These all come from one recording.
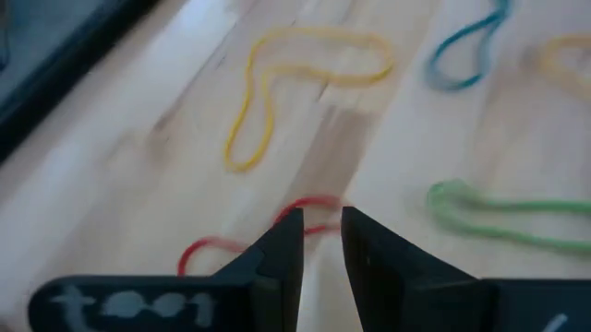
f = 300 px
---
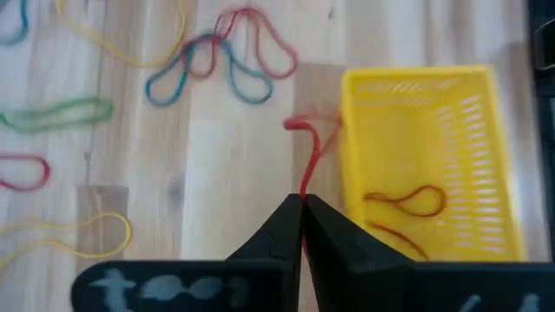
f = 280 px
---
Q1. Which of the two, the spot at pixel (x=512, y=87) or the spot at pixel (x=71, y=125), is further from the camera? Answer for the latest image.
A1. spot at pixel (x=512, y=87)

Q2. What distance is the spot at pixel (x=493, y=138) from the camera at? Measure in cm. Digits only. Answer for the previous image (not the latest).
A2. 14.0

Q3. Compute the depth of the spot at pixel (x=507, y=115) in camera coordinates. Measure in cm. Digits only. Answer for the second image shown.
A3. 26.1

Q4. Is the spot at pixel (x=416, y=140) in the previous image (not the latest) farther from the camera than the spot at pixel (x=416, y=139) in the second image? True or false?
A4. false

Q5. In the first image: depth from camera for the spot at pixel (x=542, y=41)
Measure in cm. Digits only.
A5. 15.8

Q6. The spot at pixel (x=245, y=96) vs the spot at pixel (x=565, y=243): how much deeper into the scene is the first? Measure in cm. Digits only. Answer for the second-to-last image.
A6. 7.2

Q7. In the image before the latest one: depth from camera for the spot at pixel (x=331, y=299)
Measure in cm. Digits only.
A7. 12.4

